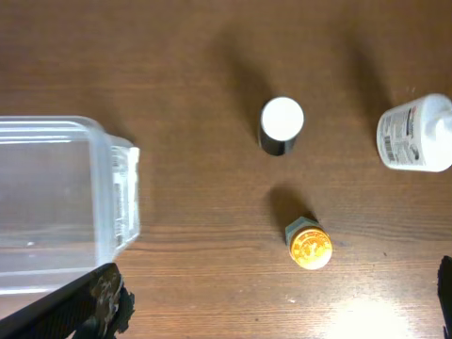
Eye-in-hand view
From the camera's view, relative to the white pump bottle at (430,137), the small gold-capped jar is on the left.
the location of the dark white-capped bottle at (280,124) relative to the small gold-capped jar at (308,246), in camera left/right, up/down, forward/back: 2.9 cm left, 10.3 cm up and 6.4 cm back
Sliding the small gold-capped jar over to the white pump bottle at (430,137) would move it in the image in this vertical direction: up.
